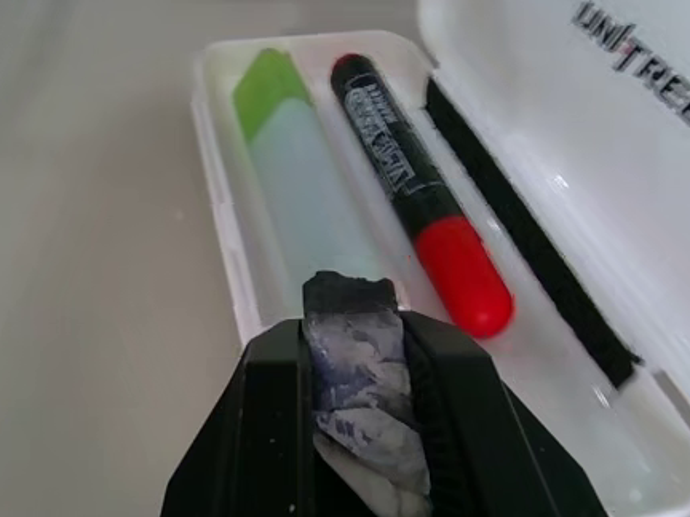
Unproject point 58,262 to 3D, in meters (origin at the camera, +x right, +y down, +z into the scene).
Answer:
(-0.087, 0.001, 0.184)

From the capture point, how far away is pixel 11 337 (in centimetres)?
16.5

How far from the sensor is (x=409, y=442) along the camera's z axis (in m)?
0.073

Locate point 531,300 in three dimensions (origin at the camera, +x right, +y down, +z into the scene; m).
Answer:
(0.052, 0.012, 0.182)

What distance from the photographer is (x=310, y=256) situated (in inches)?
6.95

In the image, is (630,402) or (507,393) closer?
(507,393)

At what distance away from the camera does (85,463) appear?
14.3 cm

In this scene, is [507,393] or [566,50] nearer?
[507,393]

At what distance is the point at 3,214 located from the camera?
19.6cm

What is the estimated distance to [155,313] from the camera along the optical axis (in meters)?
0.174

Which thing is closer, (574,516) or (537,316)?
(574,516)

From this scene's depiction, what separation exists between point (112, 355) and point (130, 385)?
0.011 m

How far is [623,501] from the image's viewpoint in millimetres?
140

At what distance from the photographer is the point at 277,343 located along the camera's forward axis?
81 millimetres

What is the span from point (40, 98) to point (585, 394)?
0.713 feet

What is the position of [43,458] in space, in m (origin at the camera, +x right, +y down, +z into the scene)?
(-0.071, 0.048, 0.143)

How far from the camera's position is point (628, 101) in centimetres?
15.6

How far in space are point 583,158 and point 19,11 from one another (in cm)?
25.5

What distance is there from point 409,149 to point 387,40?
0.076 m

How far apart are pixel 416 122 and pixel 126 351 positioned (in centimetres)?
13.2

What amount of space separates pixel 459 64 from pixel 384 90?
0.029 meters
